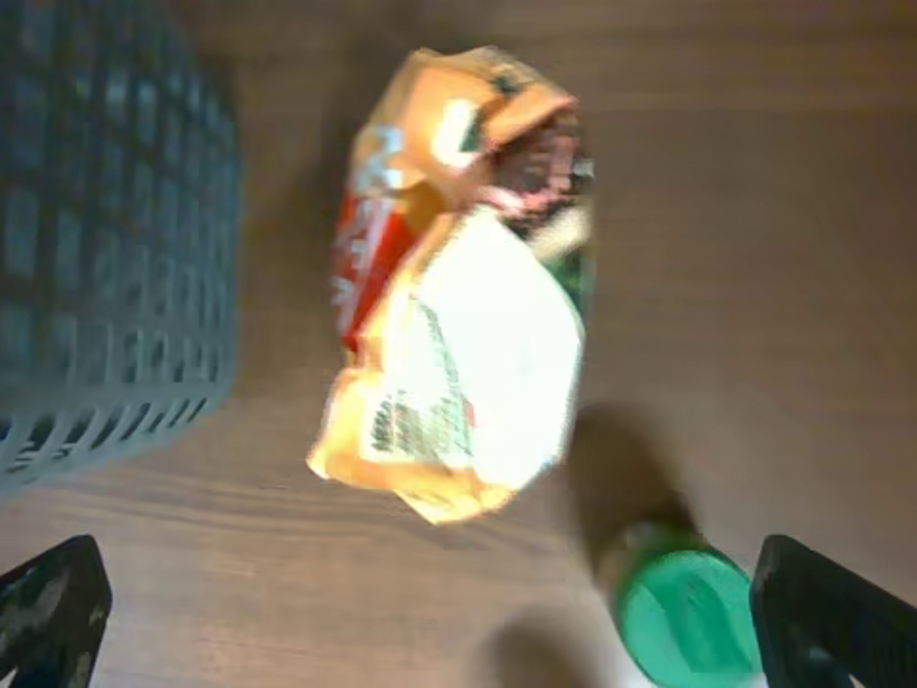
Query: lateral delta fingertips to the green lid
[metres] Roughly is fine.
Result: 0.11 to the right
Query: To line the tool tip up with the green lid, do you move up or down in the image?
Result: down
Query: How much more must the gripper move forward for its fingers to be level with the green lid in metres? Roughly is fine.
Result: 0.13
